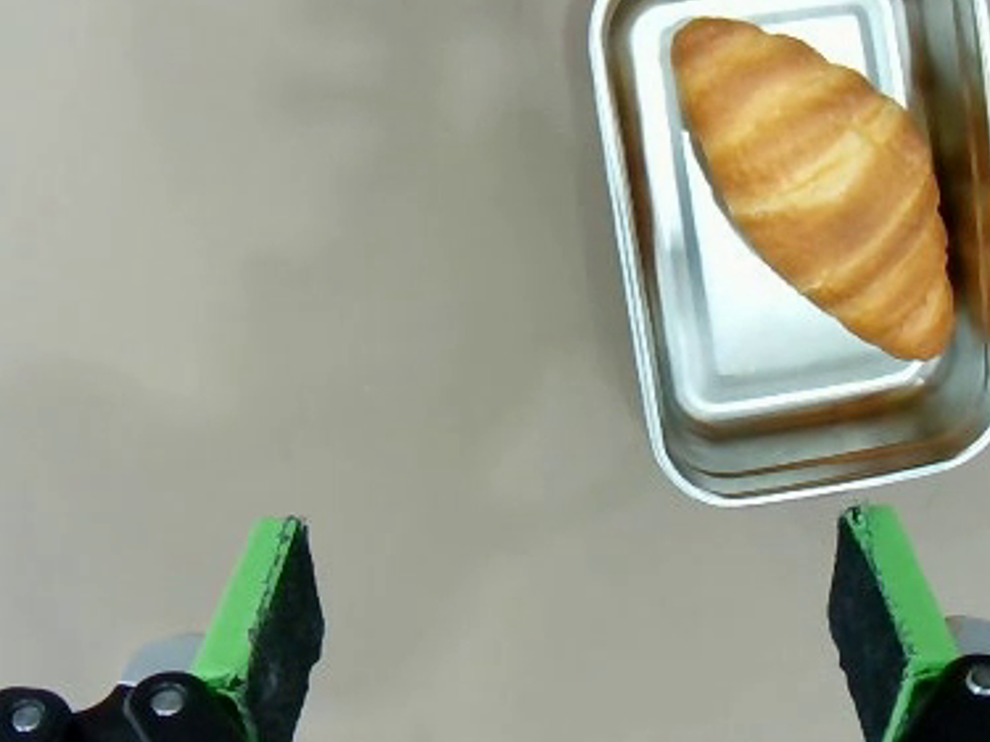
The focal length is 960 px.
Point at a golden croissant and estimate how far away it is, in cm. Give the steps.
Pixel: (817, 165)
Endpoints: (757, 251), (889, 100)
Size in the image = sqrt((889 - 757)^2 + (251 - 100)^2) = 201 px
True size ≈ 6.7 cm
Distance = focal length * true size / size in the image = 960 * 6.7 / 201 = 32.0 cm
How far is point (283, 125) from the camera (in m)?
0.35
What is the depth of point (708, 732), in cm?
39.9
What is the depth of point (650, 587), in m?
0.38
